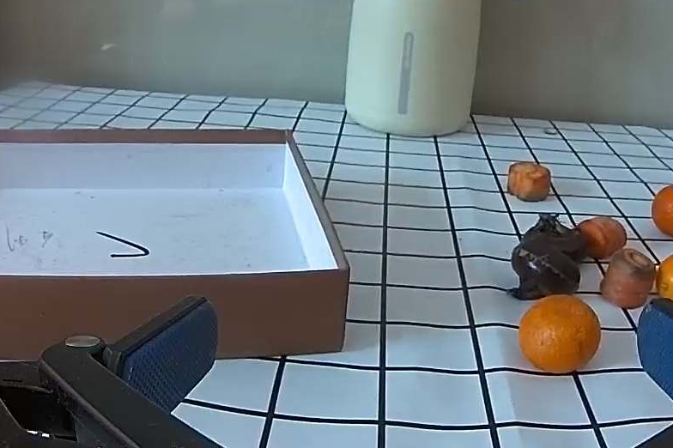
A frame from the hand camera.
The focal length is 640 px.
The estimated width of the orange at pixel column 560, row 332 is 4.0 cm.
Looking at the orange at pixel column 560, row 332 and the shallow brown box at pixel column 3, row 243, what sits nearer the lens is the orange.
